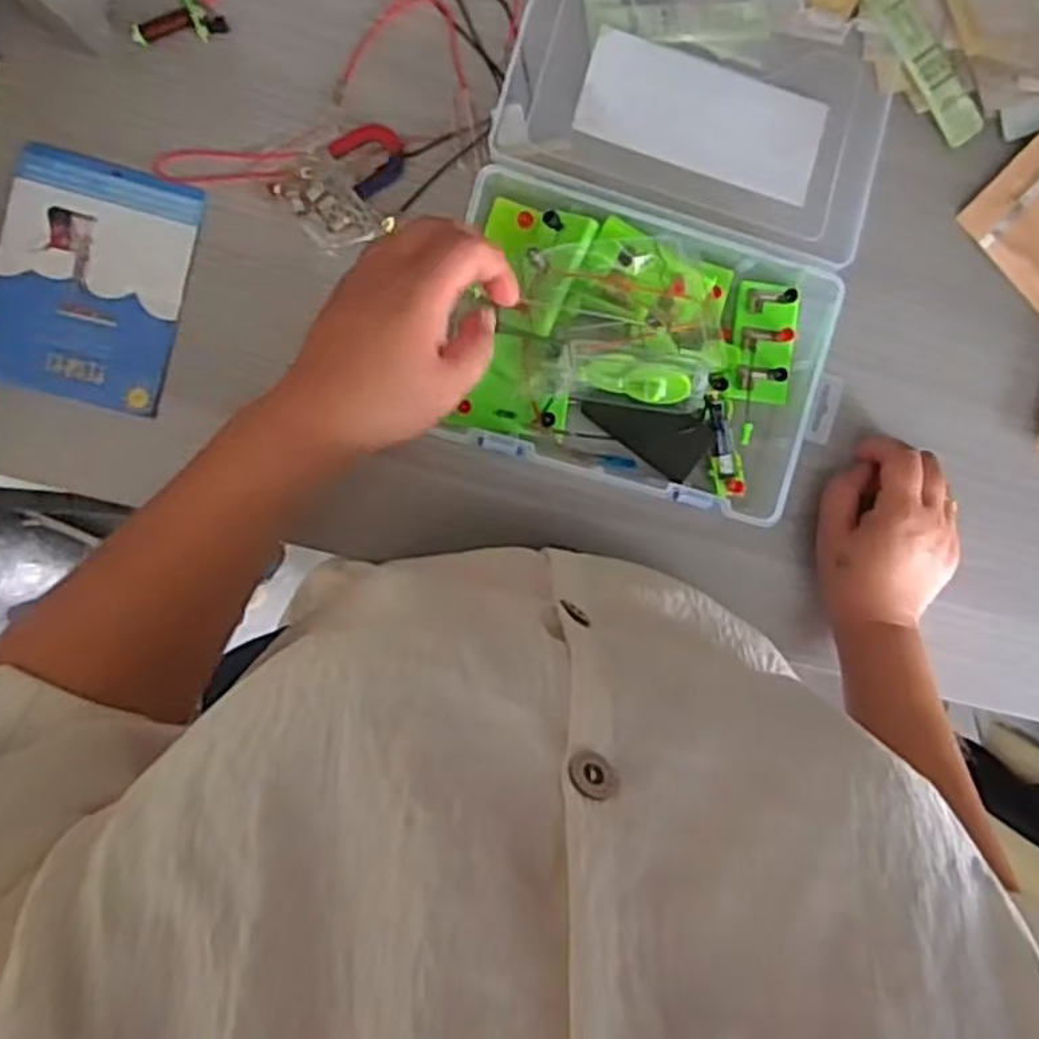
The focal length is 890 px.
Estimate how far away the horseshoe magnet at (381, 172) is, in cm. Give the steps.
Edges: (349, 129), (388, 187)
Physical size: about 4.3 cm
Size in pixels = sqrt((388 - 349)^2 + (187 - 129)^2) = 70 px
Depth = focal length * physical size / size in pixels = 890 * 4.3 / 70 = 54.7 cm
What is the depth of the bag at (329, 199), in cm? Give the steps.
Edges: (294, 165), (361, 246)
Physical size: about 6.2 cm
Size in pixels = sqrt((361 - 294)^2 + (246 - 165)^2) = 105 px
Depth = focal length * physical size / size in pixels = 890 * 6.2 / 105 = 52.6 cm
